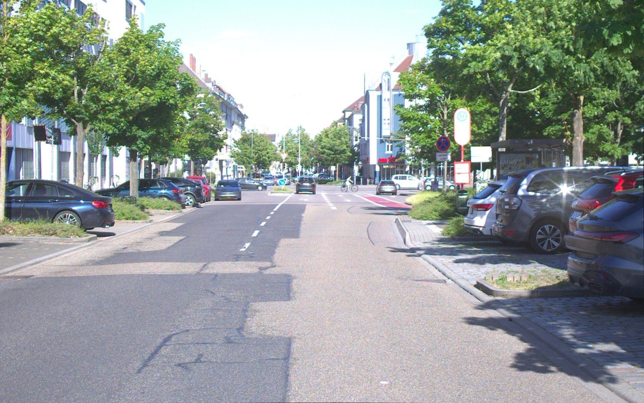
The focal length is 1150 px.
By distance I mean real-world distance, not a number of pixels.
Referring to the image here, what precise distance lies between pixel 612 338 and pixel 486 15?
27.6 meters

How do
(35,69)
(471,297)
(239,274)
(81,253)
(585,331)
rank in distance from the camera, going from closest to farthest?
(585,331), (471,297), (239,274), (81,253), (35,69)

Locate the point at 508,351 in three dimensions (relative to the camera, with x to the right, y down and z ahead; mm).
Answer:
(1670, 1350, 10183)

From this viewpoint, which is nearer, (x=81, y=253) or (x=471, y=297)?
(x=471, y=297)

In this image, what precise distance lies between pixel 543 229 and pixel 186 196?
3289 centimetres

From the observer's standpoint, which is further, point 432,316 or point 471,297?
point 471,297

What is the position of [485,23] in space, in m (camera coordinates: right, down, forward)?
(5.50, -5.72, 38.04)

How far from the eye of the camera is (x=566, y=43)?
26842 millimetres

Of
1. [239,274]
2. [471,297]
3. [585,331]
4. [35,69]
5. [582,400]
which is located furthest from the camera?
[35,69]

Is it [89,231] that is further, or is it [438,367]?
[89,231]

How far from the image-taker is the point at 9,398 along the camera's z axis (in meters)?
7.76

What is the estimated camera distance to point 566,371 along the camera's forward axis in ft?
30.1

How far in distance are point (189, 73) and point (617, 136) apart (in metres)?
18.7

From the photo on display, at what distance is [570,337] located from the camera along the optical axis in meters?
11.0

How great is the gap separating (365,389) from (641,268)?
492 cm

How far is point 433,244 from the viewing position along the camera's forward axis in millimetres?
24834

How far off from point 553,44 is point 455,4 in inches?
469

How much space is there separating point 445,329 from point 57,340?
12.4 feet

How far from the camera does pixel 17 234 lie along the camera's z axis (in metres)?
26.3

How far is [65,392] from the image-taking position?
8.05 meters

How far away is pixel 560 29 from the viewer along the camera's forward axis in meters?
28.2

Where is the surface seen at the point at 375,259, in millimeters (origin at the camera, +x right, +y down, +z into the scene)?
(1003, 1101, 20579)

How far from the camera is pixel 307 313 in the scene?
12.5 meters
